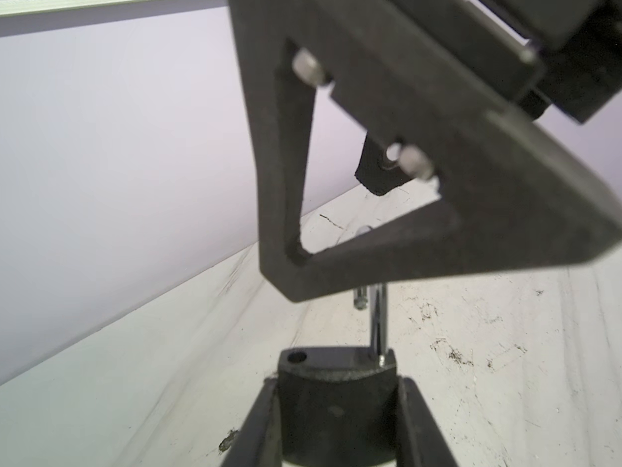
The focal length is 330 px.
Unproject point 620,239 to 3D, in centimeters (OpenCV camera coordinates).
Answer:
(3.8, 0.1, 3.8)

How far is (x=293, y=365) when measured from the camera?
9.3 centimetres

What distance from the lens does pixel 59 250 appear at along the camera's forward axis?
486 mm

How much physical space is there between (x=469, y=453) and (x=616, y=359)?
200 mm

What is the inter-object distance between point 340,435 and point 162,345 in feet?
1.472

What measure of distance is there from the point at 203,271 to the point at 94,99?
0.298m

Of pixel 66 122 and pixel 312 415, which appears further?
pixel 66 122

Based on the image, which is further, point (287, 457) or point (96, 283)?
point (96, 283)

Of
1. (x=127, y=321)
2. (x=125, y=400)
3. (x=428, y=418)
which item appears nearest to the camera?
(x=428, y=418)

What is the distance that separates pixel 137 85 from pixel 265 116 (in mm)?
478

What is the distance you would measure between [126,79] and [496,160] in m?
0.515

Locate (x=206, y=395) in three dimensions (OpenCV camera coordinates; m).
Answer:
(-0.117, 0.172, 0.412)

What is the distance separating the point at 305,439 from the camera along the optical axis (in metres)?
0.093

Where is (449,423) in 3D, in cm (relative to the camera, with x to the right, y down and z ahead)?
(13.9, 17.5, 33.4)

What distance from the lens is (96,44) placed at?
1.364ft

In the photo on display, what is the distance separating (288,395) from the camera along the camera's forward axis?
9.3cm

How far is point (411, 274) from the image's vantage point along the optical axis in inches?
2.58

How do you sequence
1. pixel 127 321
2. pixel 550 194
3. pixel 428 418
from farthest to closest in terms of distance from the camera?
pixel 127 321 → pixel 428 418 → pixel 550 194

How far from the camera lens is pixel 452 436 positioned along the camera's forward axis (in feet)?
1.062

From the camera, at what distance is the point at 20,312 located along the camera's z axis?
1.605 ft

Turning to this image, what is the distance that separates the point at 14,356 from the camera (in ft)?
1.655

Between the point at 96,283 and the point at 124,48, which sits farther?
the point at 96,283
